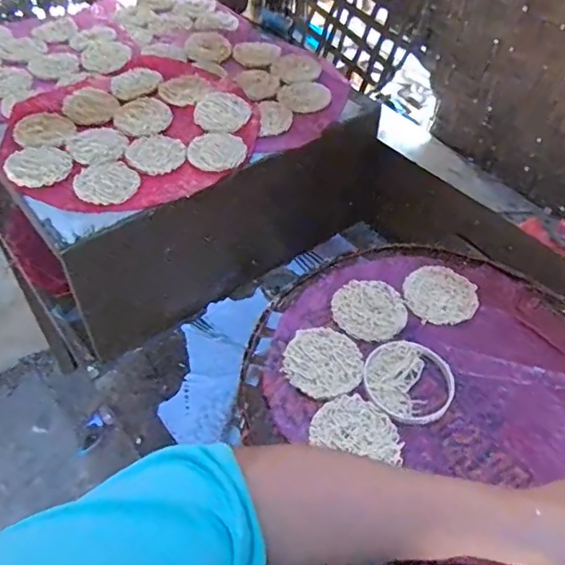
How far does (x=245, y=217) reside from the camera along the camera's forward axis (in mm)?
814

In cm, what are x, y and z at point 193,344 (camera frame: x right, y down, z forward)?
(-13.3, 9.2, 81.8)

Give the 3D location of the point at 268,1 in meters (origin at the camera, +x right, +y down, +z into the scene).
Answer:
(-0.036, -0.695, 1.331)

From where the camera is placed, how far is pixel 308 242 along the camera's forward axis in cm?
91.9

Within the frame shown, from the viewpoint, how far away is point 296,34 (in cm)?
118.9

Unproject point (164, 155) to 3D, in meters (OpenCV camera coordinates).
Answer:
(-0.161, -0.174, 0.742)

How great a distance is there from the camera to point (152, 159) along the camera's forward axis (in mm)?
735

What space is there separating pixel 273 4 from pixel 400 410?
3.729 ft

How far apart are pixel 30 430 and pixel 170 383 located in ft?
3.027

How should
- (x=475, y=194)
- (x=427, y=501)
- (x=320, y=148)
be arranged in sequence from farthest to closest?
1. (x=475, y=194)
2. (x=320, y=148)
3. (x=427, y=501)

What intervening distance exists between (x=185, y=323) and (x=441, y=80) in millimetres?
638

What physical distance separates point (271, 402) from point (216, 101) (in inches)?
18.86

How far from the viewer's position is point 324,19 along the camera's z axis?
3.707 ft

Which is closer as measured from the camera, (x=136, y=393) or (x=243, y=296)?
(x=136, y=393)

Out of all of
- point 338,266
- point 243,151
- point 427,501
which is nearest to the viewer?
point 427,501

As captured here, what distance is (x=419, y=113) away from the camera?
110.9 centimetres

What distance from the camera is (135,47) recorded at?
909 mm

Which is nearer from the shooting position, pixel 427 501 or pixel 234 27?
pixel 427 501

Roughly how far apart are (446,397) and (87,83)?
2.262 feet

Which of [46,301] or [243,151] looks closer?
[243,151]

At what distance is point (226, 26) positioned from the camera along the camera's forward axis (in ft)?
3.267

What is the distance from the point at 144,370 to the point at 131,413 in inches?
2.46

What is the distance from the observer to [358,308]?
0.606 m
